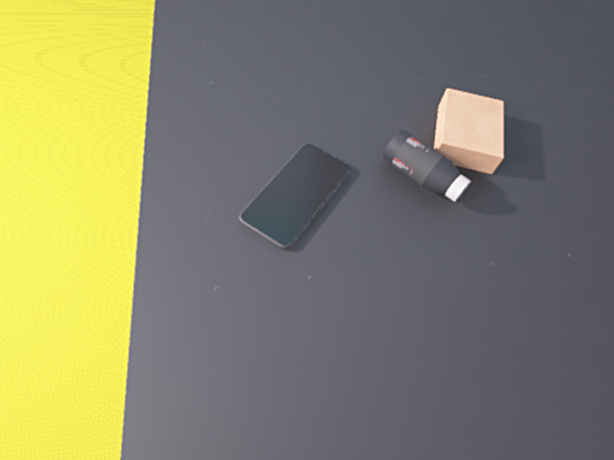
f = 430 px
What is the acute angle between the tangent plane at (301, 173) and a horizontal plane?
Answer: 0 degrees
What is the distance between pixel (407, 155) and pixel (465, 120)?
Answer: 109mm
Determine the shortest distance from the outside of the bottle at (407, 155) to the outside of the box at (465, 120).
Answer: 13mm
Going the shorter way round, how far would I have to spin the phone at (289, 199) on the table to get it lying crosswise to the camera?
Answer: 57 degrees
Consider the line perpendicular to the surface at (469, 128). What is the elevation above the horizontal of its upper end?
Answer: 90 degrees
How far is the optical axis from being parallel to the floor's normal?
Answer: 31 degrees
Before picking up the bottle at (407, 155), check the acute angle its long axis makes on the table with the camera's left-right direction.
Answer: 42 degrees
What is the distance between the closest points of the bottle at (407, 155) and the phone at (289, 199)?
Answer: 43mm
